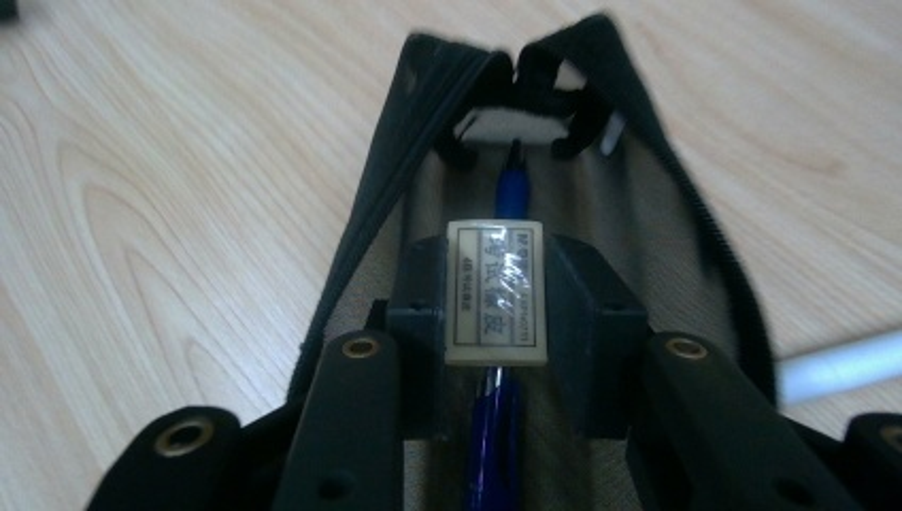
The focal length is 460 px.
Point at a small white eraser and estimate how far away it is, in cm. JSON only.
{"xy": [496, 279], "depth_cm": 10.4}
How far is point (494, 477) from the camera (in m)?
0.124
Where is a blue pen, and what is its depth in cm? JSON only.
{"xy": [511, 184], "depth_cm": 17.2}
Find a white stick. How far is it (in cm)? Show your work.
Position in the image: (841, 365)
Opposite edges: (836, 349), (847, 390)
Size in pixels = √((847 − 836)² + (390 − 349)²) = 42 px
Real size ≈ 1.3 cm
Distance = focal length × real size ÷ size in pixels = 460 × 1.3 ÷ 42 = 14.2 cm
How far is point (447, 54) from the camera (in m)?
0.118
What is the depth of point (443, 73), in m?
0.116
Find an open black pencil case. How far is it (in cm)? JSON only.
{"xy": [405, 160], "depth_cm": 11.3}
